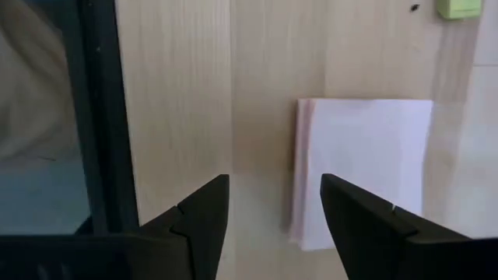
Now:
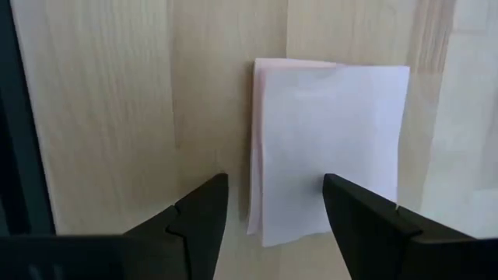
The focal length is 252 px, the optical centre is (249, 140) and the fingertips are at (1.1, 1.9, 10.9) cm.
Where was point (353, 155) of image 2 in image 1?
[382, 172]
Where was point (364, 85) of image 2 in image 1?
[392, 115]
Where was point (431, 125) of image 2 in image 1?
[455, 146]
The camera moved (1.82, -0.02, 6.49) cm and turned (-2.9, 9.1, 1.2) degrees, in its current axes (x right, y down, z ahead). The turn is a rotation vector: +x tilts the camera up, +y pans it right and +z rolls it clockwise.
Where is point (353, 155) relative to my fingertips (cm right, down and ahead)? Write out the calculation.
Match in image 1: (382, 172)
Lens distortion: small, but the point shifts too little to triangulate reliably
Depth ≈ 11.2 cm
Right of the camera = (x - centre x) × depth / focal length = (353 - 249) × 11.2 / 252 = 4.6 cm
Down from the camera = (y - centre y) × depth / focal length = (155 - 140) × 11.2 / 252 = 0.7 cm
From the fingertips = (right, down, depth) - fingertips = (4.6, 0.7, 11.2) - (1.1, 1.9, 10.9) = (3.5, -1.2, 0.3) cm
Between the fingers? maybe
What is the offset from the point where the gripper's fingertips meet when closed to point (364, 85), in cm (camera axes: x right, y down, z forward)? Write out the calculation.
Match in image 1: (392, 115)
Lens distortion: small, but the point shifts too little to triangulate reliably
Depth ≈ 10.4 cm
Right of the camera = (x - centre x) × depth / focal length = (364 - 249) × 10.4 / 252 = 4.7 cm
Down from the camera = (y - centre y) × depth / focal length = (85 - 140) × 10.4 / 252 = -2.3 cm
From the fingertips = (right, down, depth) - fingertips = (4.7, -2.3, 10.4) - (1.1, 1.9, 10.9) = (3.6, -4.2, -0.5) cm
Between the fingers? no
